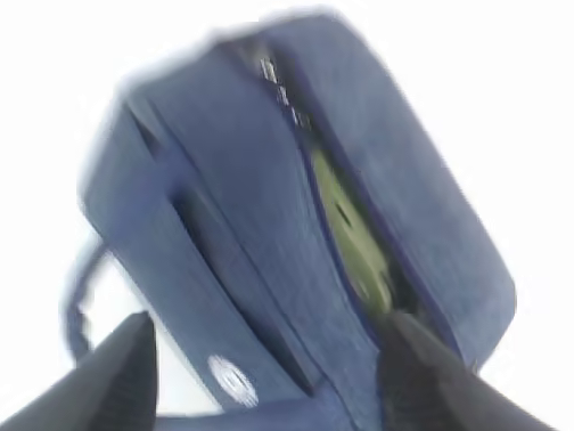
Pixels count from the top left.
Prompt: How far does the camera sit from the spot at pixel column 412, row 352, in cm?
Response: roughly 9.9 centimeters

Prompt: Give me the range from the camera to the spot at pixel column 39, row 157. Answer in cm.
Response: roughly 27.7 centimeters

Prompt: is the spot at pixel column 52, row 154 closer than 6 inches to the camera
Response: nope

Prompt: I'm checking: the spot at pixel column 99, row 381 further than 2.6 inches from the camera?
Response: yep

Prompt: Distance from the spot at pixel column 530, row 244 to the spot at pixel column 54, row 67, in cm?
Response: roughly 45.1 centimeters

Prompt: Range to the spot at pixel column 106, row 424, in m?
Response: roughly 0.085 meters

